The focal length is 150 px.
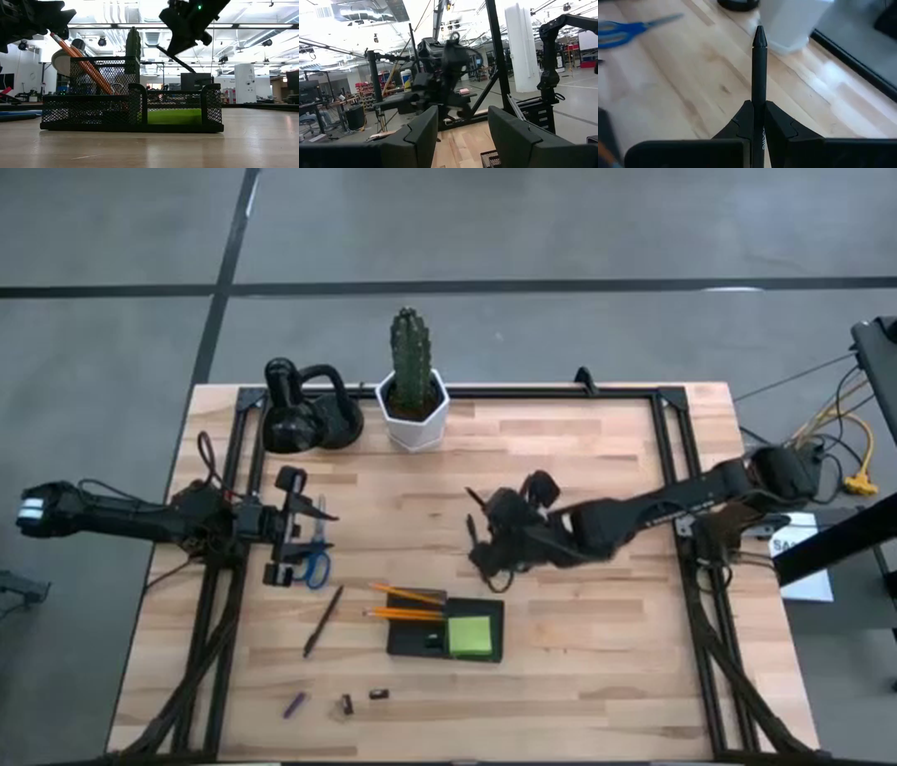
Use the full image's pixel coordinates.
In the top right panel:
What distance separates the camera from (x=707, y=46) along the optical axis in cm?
33.2

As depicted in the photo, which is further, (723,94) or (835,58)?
(835,58)

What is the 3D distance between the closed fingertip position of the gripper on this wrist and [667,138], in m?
0.186

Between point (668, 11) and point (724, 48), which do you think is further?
point (668, 11)

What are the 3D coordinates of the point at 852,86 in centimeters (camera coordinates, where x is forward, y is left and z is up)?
(33.3, -23.3, -0.7)

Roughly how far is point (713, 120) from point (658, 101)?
0.098m

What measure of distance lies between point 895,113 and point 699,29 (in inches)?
18.11

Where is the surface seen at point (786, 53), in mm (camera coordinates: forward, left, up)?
(348, -91, 67)

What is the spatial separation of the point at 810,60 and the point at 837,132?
0.536 feet

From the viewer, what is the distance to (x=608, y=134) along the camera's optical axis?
8.26 inches

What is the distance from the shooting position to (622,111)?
0.236 meters

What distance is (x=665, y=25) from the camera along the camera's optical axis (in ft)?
1.137

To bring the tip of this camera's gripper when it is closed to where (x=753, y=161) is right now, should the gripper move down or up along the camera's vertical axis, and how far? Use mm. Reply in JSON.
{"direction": "down", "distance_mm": 33}

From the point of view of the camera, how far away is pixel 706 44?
1.100ft

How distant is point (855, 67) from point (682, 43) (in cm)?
39.8

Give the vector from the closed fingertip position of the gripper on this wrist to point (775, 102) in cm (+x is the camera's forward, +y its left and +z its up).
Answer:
(17.5, -4.4, -1.8)

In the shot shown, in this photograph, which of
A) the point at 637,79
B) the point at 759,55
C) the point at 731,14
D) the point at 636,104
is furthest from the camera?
the point at 731,14

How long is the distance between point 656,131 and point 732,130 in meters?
0.217

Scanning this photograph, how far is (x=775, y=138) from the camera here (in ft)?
0.236

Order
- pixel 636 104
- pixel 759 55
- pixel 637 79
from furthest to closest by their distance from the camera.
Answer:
pixel 637 79 > pixel 636 104 > pixel 759 55

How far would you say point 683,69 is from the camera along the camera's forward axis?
0.293 m

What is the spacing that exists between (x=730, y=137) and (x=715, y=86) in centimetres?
23.1

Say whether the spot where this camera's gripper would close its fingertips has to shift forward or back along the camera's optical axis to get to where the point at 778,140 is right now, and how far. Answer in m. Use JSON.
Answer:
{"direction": "back", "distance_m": 0.041}

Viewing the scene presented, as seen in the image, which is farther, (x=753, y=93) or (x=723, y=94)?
(x=723, y=94)

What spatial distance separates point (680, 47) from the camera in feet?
1.050

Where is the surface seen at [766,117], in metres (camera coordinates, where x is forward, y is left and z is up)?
(0.087, -0.011, -0.020)

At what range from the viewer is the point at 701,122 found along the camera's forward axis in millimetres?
246
